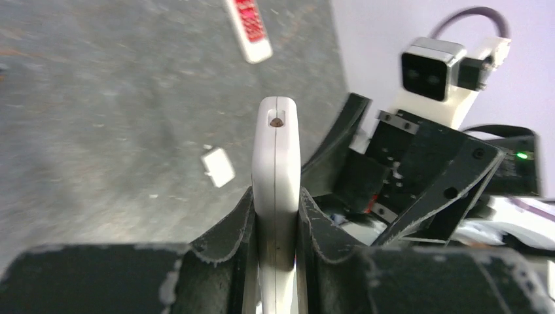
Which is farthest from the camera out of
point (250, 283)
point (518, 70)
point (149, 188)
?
point (518, 70)

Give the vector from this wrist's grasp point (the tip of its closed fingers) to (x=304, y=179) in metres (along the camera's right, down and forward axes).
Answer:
(0.020, -0.001, 0.083)

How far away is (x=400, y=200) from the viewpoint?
0.25m

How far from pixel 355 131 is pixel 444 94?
2.98 inches

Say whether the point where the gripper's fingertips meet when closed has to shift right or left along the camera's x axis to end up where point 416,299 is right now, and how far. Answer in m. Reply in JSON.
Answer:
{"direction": "right", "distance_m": 0.017}

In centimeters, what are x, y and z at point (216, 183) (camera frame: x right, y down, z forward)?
(-9.1, 3.7, 39.8)

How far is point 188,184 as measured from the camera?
0.37 metres

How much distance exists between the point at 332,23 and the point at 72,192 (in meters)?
0.63

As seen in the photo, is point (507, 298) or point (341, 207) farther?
point (341, 207)

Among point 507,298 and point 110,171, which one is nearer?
point 507,298

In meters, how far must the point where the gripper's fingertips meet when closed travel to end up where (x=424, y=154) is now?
0.14

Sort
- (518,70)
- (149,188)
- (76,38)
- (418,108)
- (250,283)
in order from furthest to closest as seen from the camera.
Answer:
1. (518,70)
2. (149,188)
3. (76,38)
4. (418,108)
5. (250,283)

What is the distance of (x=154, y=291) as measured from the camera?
0.105 ft

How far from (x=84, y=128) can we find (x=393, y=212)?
30.3 centimetres

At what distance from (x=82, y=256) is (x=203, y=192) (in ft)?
1.18

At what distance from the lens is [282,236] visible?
109mm

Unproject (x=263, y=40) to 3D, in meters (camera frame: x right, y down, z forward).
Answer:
(-0.031, -0.197, 0.475)

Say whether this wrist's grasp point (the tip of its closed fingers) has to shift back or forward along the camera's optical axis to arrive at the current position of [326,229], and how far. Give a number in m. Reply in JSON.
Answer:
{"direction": "back", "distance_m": 0.058}

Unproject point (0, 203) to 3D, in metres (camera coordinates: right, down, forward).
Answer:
(-0.231, 0.038, 0.230)

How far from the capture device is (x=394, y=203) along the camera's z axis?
9.86 inches

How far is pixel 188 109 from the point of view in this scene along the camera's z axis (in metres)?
0.37

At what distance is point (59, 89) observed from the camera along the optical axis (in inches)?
10.26

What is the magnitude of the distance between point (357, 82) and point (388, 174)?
546 millimetres

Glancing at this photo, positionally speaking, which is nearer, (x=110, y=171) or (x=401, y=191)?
(x=401, y=191)

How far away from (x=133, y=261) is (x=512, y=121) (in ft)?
2.55

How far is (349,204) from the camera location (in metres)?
0.26

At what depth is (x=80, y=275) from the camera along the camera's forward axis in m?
0.03
